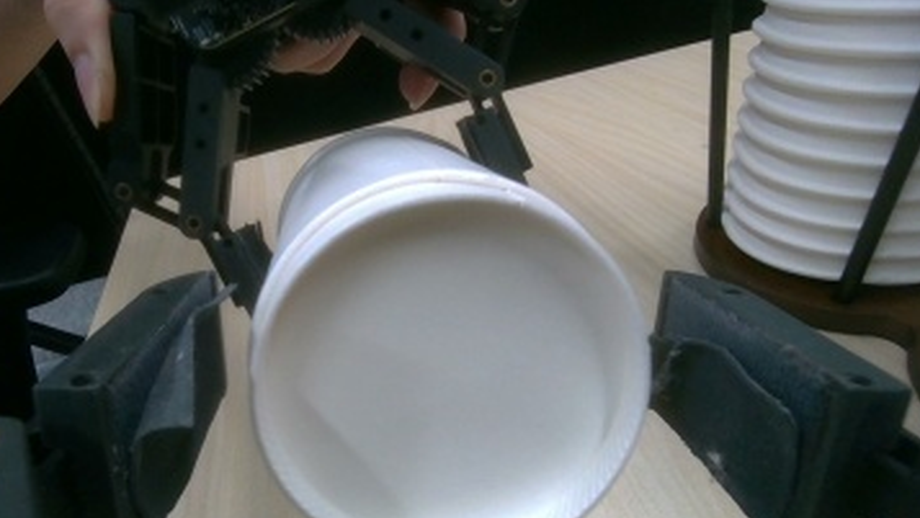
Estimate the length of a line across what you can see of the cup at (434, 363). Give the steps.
Physical size ≈ 6.1 cm
Edge pixels: (268, 276), (621, 462)
Size in the image = √((621 - 268)² + (462 - 276)²) = 399 px
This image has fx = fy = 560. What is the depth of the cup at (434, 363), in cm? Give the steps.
Depth = focal length · physical size / size in the image = 560 · 6.1 / 399 = 8.6 cm
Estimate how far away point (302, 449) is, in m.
0.08
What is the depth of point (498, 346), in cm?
8.5
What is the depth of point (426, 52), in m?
0.15
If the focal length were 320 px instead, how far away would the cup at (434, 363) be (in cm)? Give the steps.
Depth = focal length · physical size / size in the image = 320 · 6.1 / 399 = 4.9 cm
